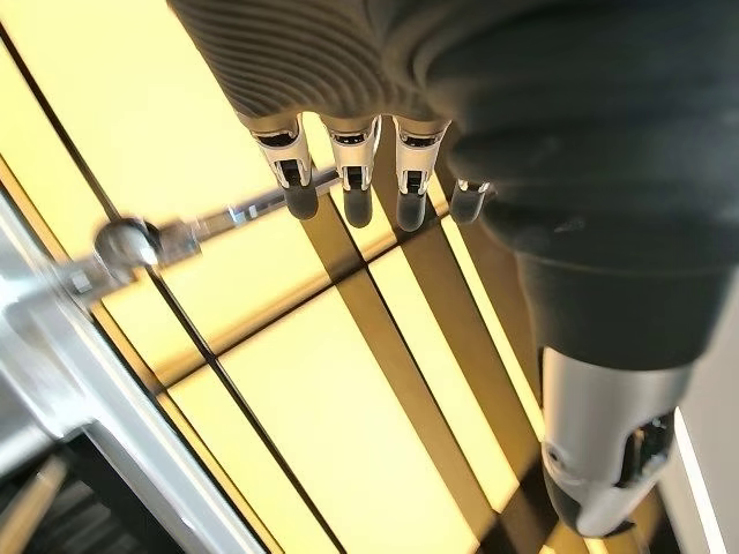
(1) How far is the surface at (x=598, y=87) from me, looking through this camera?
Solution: approximately 4.6 cm
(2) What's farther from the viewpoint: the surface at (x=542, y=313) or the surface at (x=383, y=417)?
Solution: the surface at (x=383, y=417)
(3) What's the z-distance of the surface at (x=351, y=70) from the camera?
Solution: approximately 7.2 cm
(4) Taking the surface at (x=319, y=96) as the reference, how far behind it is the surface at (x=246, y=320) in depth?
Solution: approximately 51.2 cm
